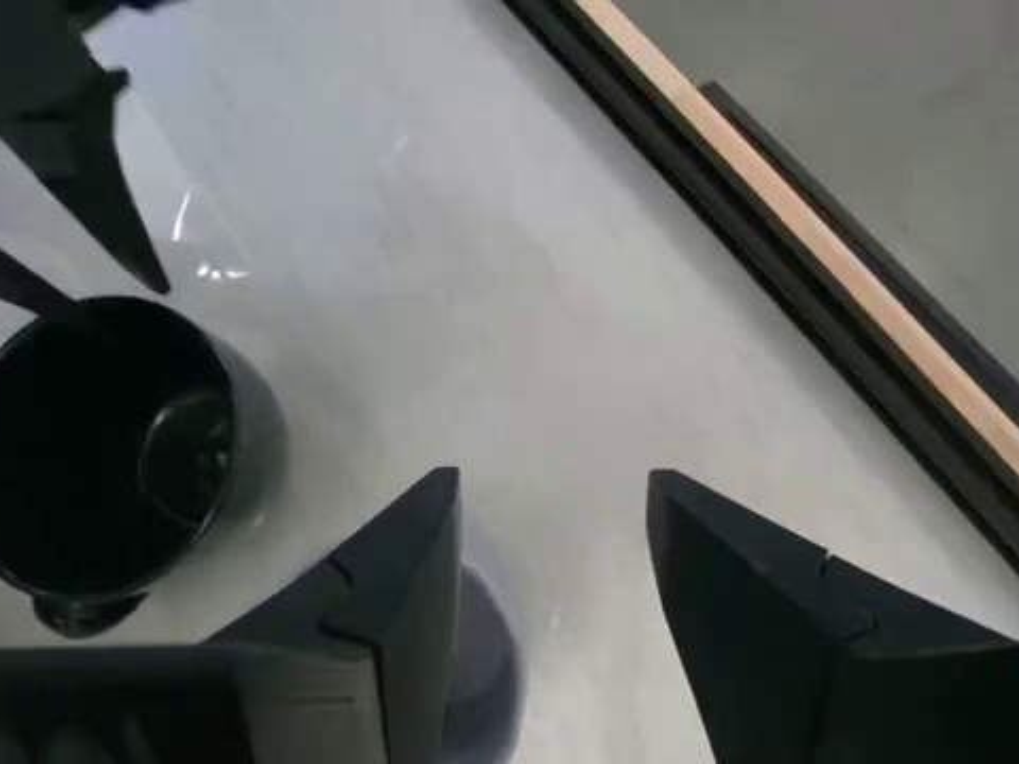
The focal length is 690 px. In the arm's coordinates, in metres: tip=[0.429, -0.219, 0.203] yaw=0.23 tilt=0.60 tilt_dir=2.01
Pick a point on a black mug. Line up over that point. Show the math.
Black mug: at (119, 431)
Where the gripper would land: (594, 525)
Offset right in the picture: about -0.209 m
Offset up in the picture: about 0.040 m
Picture right, in the arm's axes = (cos(yaw), sin(yaw)) = (cos(0.23), sin(0.23)) = (0.974, 0.228)
Picture up, in the arm's axes = (-sin(yaw), cos(yaw)) = (-0.228, 0.974)
Move = offset right * picture right + offset up * picture up = -0.209 * (0.974, 0.228) + 0.040 * (-0.228, 0.974) = (-0.213, -0.009) m
New position = tip + move = (0.429, -0.219) + (-0.213, -0.009) = (0.216, -0.228) m
Distance to move = sqrt((-0.213)^2 + (-0.009)^2) = 0.213 m
Already lined up (within 0.02 m)? 0.213 >= 0.02, so no
